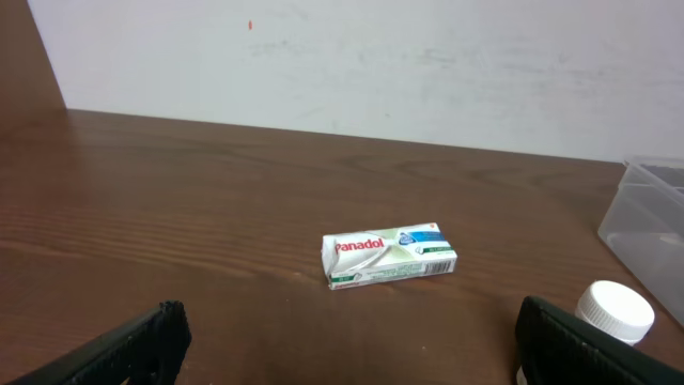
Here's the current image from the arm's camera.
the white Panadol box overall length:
12.2 cm
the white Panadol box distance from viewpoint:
31.7 cm
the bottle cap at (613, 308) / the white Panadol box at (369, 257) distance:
18.2 cm
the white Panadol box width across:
4.8 cm
